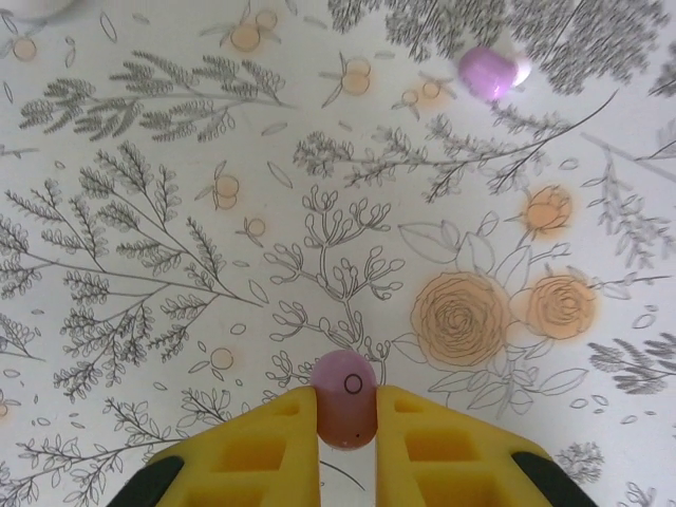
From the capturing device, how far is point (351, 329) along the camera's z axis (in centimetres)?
16.6

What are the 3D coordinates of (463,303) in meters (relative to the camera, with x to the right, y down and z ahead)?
(0.049, 0.020, 0.166)

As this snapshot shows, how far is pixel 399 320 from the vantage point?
0.166 meters

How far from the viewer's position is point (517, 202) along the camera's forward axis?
165mm

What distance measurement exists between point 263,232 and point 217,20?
88 mm

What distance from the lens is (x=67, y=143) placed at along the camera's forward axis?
6.53 inches

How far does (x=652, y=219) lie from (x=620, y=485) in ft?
0.357

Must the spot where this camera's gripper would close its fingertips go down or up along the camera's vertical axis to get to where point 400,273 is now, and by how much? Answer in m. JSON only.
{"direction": "up", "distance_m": 0.028}

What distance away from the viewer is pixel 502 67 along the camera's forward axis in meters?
0.155

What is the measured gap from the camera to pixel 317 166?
0.166 meters

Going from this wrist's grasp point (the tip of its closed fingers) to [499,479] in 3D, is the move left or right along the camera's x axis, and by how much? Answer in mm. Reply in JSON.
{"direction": "right", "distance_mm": 21}

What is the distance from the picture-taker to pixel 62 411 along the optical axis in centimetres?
16.7

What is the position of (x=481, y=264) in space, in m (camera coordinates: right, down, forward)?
(0.056, 0.005, 0.166)

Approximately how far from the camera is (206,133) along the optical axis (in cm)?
16.6

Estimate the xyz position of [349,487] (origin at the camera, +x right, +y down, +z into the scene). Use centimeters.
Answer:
(0.3, 9.5, 16.7)

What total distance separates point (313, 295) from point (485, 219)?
0.248ft

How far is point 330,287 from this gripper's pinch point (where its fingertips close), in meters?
0.076

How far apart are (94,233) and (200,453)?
5.28 inches

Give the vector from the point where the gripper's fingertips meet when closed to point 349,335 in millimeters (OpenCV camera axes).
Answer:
(2, -3, 73)

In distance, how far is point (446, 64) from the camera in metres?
0.165

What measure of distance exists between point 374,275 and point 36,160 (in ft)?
0.476

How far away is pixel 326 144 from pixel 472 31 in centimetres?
7.4
